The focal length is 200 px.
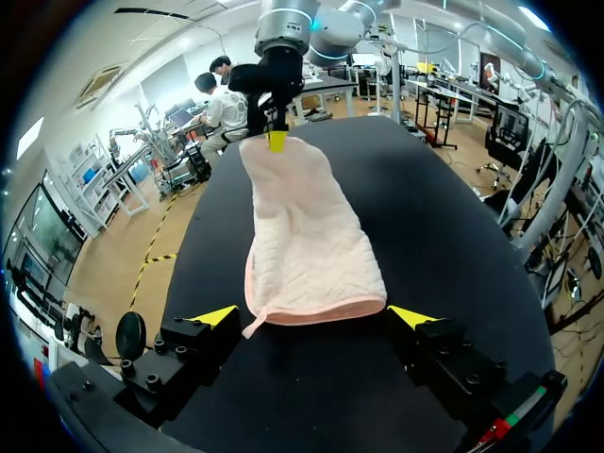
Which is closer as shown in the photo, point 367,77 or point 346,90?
point 346,90

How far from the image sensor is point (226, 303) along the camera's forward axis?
28.6cm

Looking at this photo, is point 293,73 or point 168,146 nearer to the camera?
point 293,73

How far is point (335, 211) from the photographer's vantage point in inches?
12.24

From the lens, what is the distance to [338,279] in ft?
0.776

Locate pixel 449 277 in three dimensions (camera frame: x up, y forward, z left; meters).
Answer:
(-0.067, 0.247, -0.213)

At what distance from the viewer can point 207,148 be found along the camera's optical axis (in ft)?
5.470

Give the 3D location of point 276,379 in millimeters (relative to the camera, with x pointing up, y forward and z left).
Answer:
(-185, 202, 42)

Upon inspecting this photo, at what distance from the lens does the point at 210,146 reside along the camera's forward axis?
5.444 feet

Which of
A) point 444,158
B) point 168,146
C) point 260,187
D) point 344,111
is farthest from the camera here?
point 344,111

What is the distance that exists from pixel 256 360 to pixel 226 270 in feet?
0.545

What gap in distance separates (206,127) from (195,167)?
576mm

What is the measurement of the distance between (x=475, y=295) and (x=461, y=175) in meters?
1.873

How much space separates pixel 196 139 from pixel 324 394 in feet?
11.225

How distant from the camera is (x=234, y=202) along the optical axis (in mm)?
453

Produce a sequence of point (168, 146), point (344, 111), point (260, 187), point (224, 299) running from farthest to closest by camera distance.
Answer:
point (344, 111)
point (168, 146)
point (260, 187)
point (224, 299)

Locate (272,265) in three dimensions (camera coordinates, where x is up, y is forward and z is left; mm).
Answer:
(-42, 263, 51)

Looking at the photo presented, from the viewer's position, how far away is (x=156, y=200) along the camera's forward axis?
2195mm

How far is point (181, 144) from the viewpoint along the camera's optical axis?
224.4 cm

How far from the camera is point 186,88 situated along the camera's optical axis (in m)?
3.090

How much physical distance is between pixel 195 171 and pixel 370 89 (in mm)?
3902

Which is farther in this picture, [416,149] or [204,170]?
[204,170]

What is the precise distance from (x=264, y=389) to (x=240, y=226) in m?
0.303
